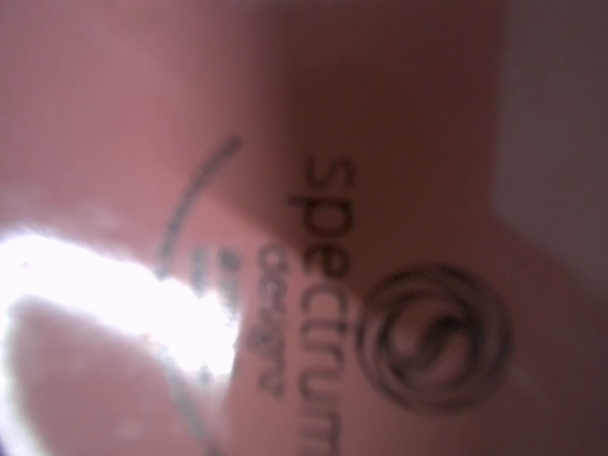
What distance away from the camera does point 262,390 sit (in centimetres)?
2.3

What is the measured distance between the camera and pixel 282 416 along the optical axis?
0.91 inches

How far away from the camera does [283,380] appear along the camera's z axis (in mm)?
23

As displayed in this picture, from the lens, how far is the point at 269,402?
2.3cm

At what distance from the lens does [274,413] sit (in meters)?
0.023

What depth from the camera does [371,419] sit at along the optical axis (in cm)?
2.2

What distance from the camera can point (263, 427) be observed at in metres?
0.024

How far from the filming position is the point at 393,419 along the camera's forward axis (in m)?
0.021
